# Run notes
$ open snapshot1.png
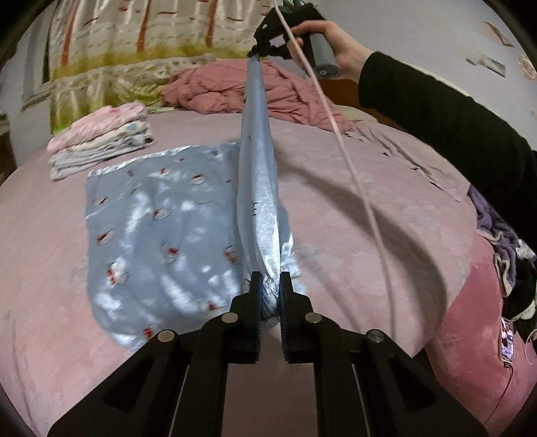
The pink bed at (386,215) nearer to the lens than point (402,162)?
Yes
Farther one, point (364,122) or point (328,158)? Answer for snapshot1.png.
Point (364,122)
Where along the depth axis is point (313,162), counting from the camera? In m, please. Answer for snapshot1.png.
0.472 m
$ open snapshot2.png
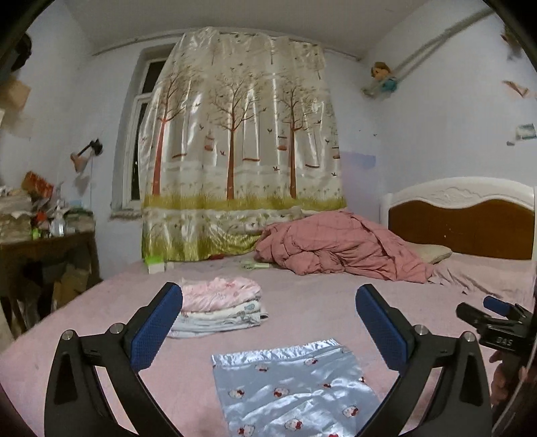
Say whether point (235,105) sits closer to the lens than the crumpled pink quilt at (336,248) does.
No
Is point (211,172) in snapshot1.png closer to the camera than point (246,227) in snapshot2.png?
Yes
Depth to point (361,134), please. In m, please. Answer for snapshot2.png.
1.579 m
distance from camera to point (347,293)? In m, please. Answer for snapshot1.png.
0.193 m
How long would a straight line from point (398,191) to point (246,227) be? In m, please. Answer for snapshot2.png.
1.283 m
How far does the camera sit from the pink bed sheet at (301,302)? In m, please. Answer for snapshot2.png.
0.709 m
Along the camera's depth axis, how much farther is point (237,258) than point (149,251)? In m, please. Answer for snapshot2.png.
0.209 m
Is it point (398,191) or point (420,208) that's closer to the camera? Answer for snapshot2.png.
Point (420,208)
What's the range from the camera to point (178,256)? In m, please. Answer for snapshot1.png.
0.196 m
